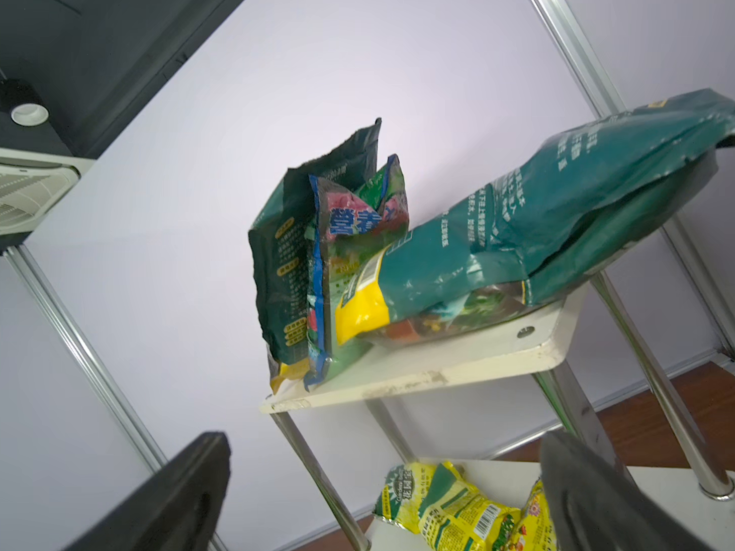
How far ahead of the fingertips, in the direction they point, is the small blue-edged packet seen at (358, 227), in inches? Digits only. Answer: 10.6
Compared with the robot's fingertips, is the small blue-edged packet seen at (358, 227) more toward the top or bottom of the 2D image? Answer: top
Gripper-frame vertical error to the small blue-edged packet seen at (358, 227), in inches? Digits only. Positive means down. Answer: 1.7
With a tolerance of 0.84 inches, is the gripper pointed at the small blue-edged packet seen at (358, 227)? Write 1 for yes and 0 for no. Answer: 0
